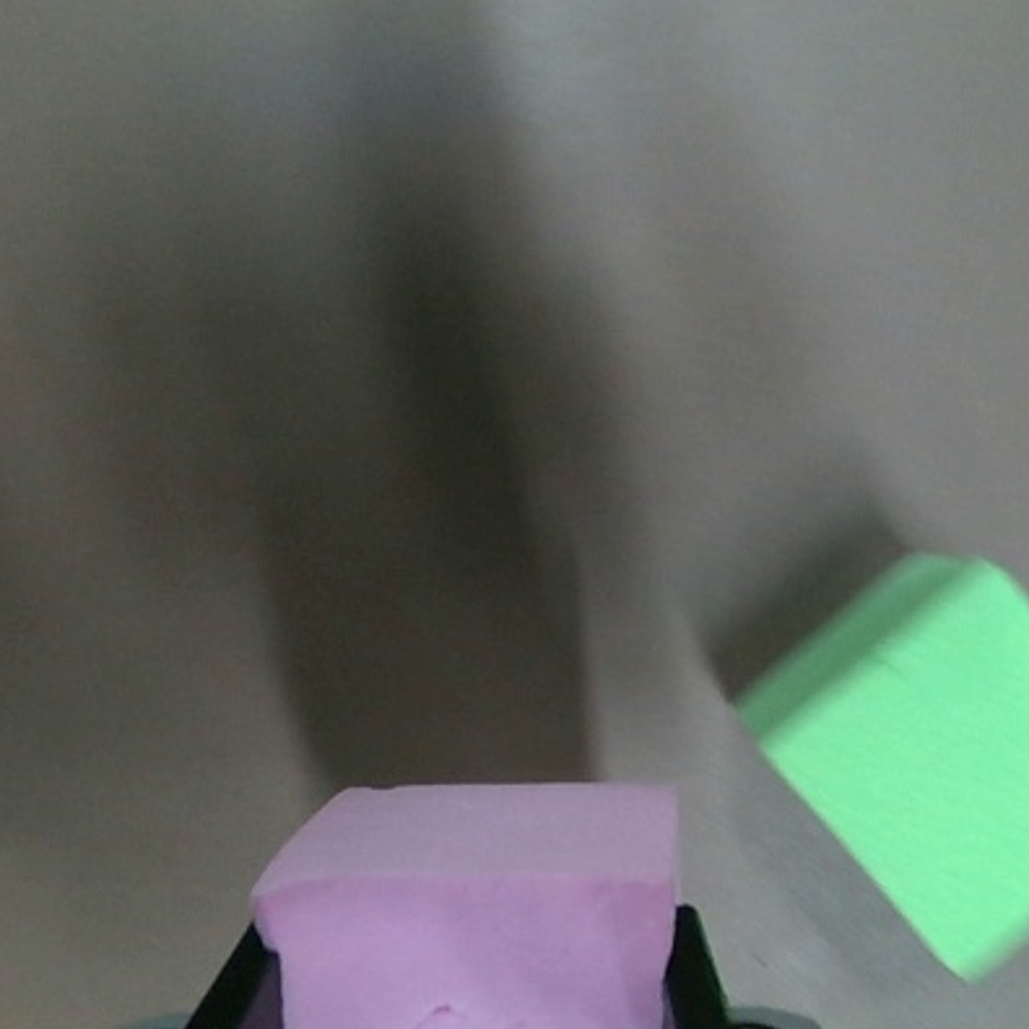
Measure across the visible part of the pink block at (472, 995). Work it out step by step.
True size ≈ 5.0 cm
Edge pixels: (284, 995), (661, 995)
Size in pixels = 661 − 284 = 377 px
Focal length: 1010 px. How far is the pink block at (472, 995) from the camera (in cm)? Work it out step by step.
Depth = focal length × true size ÷ size in pixels = 1010 × 5.0 ÷ 377 = 13.4 cm
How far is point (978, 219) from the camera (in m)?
0.25
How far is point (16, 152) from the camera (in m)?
0.27
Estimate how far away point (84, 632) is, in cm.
27.1
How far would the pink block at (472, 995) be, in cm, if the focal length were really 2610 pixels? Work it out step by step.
Depth = focal length × true size ÷ size in pixels = 2610 × 5.0 ÷ 377 = 34.6 cm
